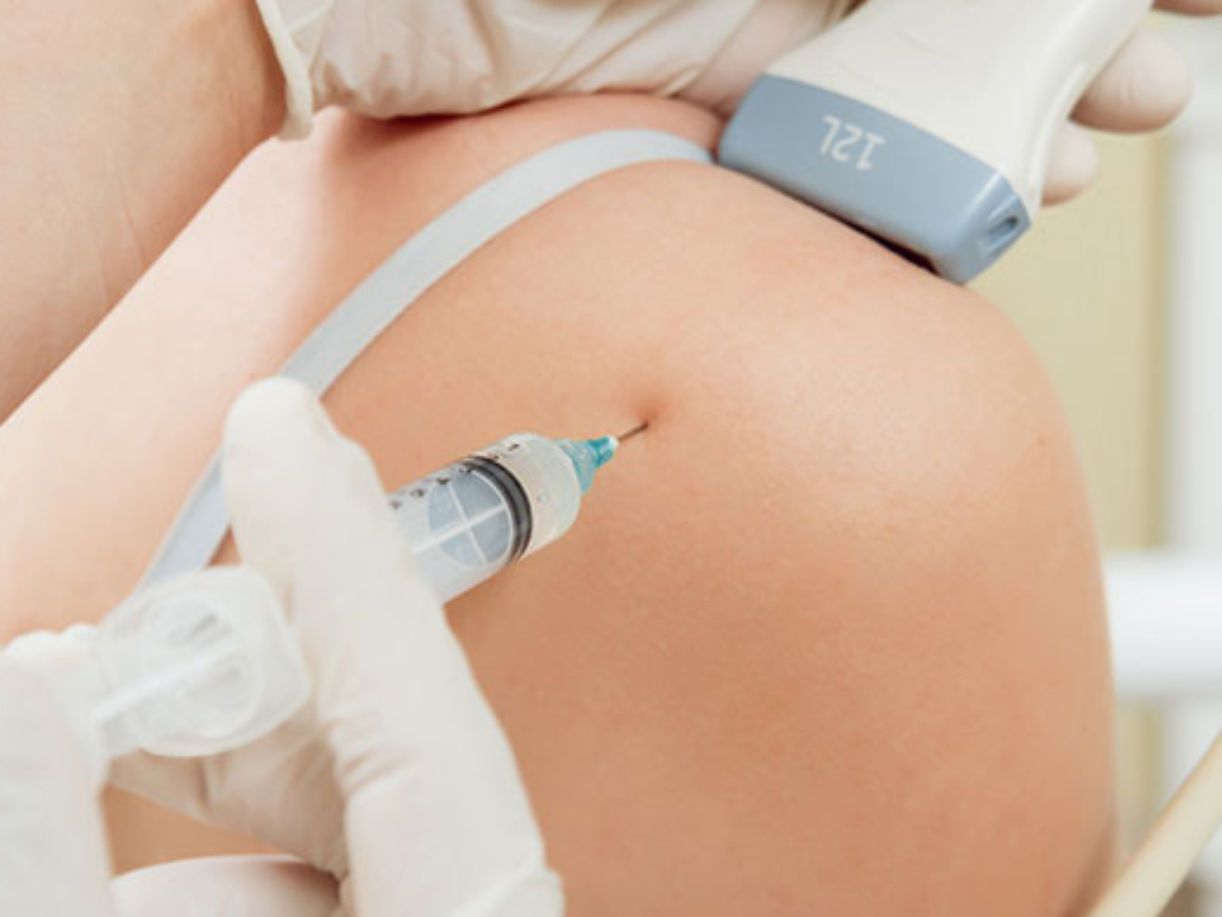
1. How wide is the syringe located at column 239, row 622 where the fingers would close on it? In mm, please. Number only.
18
